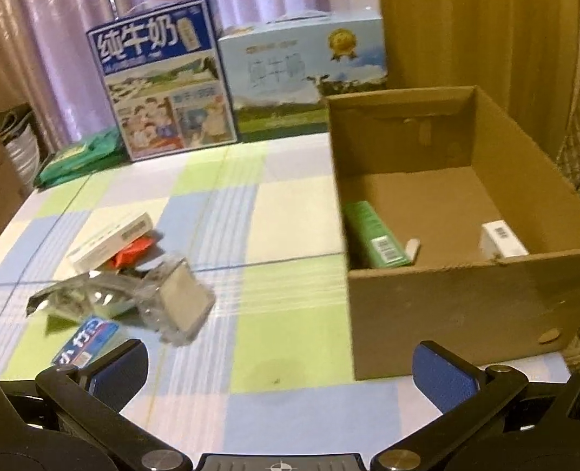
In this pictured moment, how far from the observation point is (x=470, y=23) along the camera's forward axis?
0.70m

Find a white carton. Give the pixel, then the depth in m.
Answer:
(503,240), 0.387 m

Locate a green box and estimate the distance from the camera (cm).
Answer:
(373, 234), 39.0 cm

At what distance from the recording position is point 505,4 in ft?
2.19

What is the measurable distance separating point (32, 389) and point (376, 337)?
0.26 meters

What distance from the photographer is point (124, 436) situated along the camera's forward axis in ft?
0.20

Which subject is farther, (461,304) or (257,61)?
(257,61)

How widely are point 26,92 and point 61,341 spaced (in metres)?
1.54

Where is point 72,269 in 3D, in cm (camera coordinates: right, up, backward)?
(-30.9, -4.7, -52.2)

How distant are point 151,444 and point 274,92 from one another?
2.190 feet

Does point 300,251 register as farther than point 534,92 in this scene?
No

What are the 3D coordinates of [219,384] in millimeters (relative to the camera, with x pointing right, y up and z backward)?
(-65, -138, -357)

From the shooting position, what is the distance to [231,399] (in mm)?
343

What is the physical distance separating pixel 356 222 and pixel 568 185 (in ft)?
0.71

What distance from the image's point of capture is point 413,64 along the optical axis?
762 mm

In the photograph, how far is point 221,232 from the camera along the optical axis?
0.54 metres

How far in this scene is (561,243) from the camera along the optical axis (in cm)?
32.2

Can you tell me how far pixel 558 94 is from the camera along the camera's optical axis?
0.79 m

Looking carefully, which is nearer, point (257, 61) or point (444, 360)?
point (444, 360)
